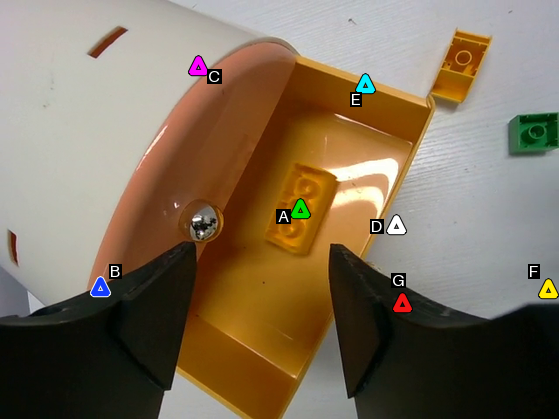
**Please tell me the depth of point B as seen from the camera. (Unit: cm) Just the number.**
9.5

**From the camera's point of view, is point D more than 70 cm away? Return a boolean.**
False

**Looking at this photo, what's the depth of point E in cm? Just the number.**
19.8

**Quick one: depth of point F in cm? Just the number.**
31.4

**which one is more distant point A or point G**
point A

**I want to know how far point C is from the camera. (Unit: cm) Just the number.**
15.4

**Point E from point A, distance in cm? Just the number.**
10.0

